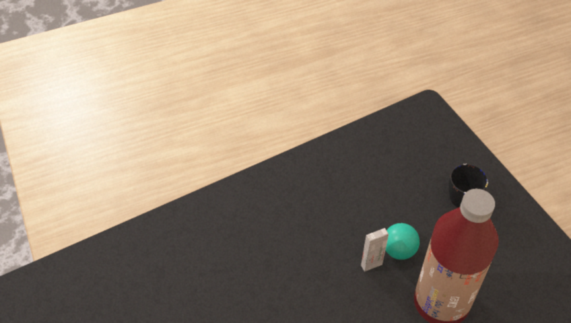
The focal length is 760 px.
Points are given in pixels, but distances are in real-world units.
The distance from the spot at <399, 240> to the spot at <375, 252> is 3 centimetres.
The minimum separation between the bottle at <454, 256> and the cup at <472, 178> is 9 centimetres.
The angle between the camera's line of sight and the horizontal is 53 degrees.
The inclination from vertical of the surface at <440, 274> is 0 degrees.
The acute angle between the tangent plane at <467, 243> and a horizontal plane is 65 degrees.
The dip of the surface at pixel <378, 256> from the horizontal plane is 90 degrees.
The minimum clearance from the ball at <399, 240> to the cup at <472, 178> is 7 centimetres.
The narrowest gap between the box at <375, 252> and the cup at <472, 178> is 12 centimetres.
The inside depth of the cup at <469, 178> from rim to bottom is 4 centimetres.
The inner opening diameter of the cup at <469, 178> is 4 centimetres.
